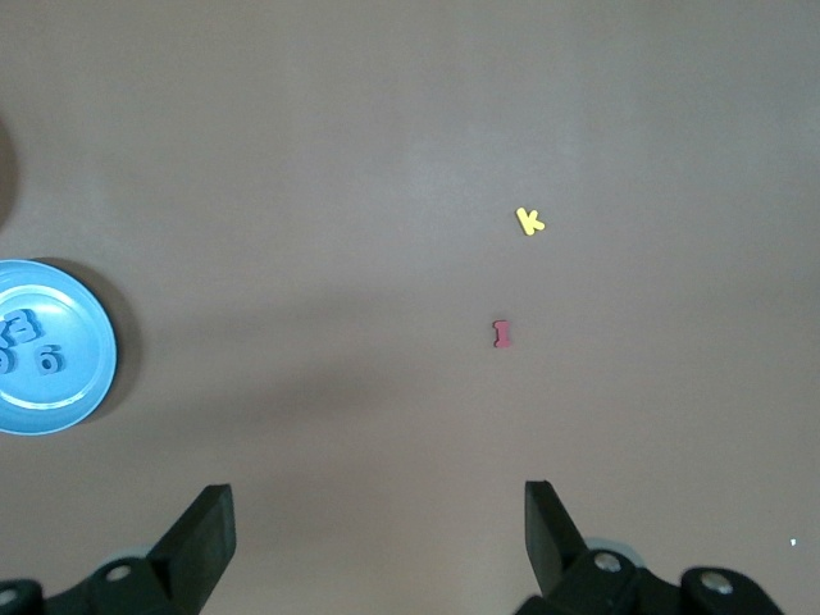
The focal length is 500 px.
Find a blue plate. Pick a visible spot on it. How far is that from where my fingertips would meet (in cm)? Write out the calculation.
Where the fingertips would meet: pixel (380, 490), depth ≈ 16.4 cm
Blue plate: pixel (58, 346), depth ≈ 56.2 cm
Ahead = object depth − fingertip depth = 56.2 − 16.4 = 39.8 cm
Right of the fingertips ≈ -39.5 cm
Down from the fingertips ≈ -1.7 cm
Straight-line distance = √(ahead² + right² + down²) = √(39.8² + (-39.5)² + (-1.7)²) = 56.1 cm
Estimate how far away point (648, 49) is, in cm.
55.1
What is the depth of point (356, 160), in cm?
55.4
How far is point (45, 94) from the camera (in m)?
0.53
